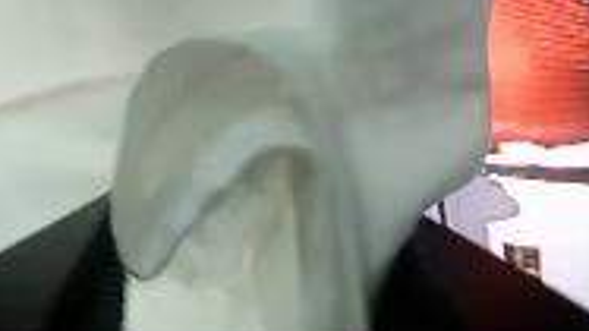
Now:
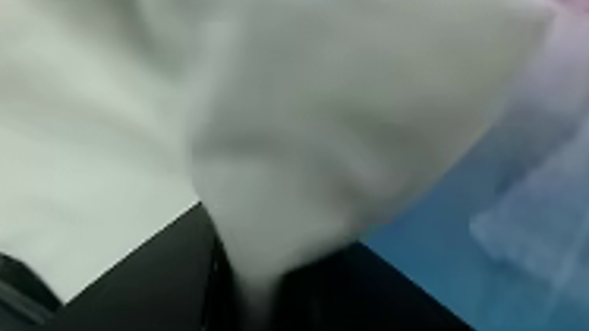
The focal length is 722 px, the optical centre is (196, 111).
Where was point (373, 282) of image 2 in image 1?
on the gripper
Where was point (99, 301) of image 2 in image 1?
on the gripper
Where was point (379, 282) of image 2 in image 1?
on the gripper
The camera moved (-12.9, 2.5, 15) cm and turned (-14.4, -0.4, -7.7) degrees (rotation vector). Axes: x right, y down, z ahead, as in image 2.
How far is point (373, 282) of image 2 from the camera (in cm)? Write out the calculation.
Match in image 1: it moves with the camera, so can't triangulate
Depth ≈ 12.2 cm
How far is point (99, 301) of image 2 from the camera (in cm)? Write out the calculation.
Match in image 1: it moves with the camera, so can't triangulate
Depth ≈ 11.5 cm
